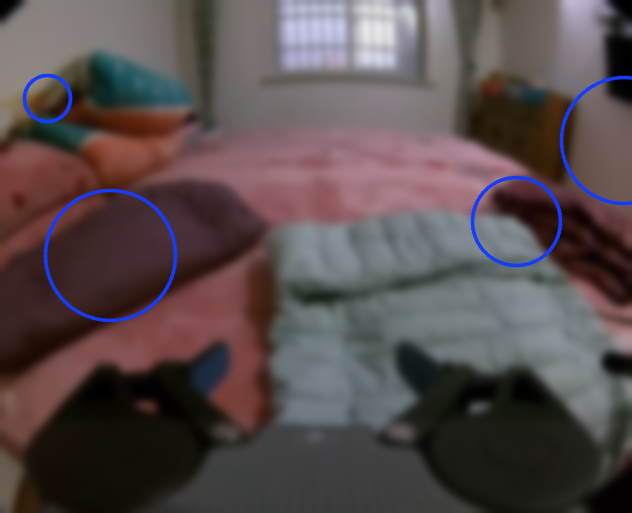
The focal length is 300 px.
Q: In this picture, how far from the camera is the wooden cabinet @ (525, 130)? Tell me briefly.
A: The camera is 1521 millimetres from the wooden cabinet @ (525, 130).
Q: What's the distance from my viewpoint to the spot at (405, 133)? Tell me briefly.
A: Looks like 1394 millimetres.
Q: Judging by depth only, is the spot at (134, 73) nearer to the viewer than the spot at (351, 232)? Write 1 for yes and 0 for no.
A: 0
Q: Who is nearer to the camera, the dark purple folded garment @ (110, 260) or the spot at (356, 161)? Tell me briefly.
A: Should be the dark purple folded garment @ (110, 260).
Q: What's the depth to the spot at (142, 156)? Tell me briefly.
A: Around 786 millimetres.
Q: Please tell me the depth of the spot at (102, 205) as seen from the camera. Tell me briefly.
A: The camera is 467 millimetres from the spot at (102, 205).
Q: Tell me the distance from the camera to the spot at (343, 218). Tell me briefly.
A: Estimated at 542 millimetres.
